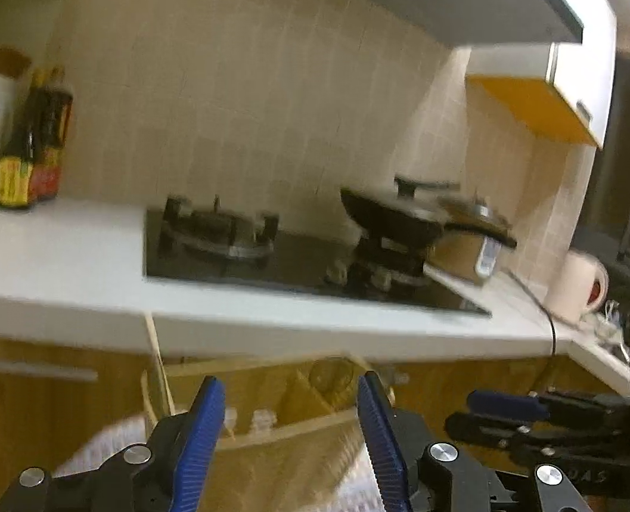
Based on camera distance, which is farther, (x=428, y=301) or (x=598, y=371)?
(x=598, y=371)

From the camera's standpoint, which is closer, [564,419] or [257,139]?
[564,419]

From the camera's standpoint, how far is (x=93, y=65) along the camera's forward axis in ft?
2.198

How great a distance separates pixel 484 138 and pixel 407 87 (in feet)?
1.334

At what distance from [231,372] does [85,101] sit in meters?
0.795

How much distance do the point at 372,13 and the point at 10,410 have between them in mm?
1228

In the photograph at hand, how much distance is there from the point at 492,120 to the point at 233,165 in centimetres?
98.7

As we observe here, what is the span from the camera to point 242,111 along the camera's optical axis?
87.2 cm

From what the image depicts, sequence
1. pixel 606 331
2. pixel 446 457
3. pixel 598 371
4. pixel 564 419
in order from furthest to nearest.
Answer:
pixel 606 331, pixel 598 371, pixel 564 419, pixel 446 457

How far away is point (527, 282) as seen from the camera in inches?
52.38

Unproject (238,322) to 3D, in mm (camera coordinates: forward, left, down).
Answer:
(396, 85, 73)

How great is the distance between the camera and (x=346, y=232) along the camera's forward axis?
111.8 cm

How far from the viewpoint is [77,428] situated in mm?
355

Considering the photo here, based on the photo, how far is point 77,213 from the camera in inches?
23.74

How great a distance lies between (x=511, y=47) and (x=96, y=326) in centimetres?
130.9

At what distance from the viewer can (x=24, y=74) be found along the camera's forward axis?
1.761 feet

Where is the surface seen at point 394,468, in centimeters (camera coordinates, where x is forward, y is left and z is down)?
(6.9, -1.8, 4.6)

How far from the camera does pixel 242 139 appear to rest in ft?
2.944

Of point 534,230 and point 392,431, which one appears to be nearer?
point 392,431

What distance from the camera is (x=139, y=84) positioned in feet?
2.424

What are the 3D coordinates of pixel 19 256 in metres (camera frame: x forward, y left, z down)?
(0.360, 0.377, -0.011)

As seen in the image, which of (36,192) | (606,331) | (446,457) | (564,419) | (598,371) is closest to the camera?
(446,457)

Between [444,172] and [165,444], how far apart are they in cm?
127.9
